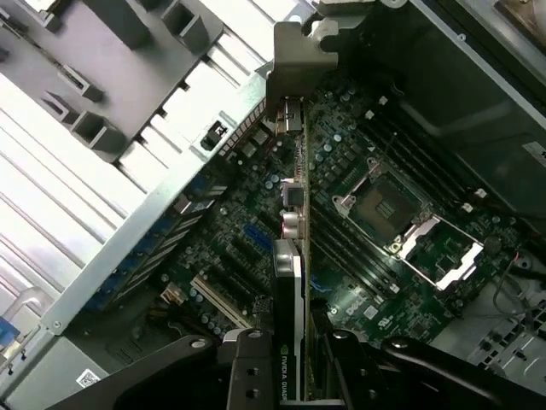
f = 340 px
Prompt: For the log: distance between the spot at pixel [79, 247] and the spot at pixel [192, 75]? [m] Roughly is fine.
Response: 0.24 meters

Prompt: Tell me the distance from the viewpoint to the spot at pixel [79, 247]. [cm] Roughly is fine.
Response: 40 centimeters

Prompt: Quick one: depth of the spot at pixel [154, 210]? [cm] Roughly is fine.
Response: 22 centimeters

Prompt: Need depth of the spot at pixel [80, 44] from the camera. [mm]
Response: 377 millimeters

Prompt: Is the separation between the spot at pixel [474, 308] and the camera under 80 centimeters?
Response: Yes

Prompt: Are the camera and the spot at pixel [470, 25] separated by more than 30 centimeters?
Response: No

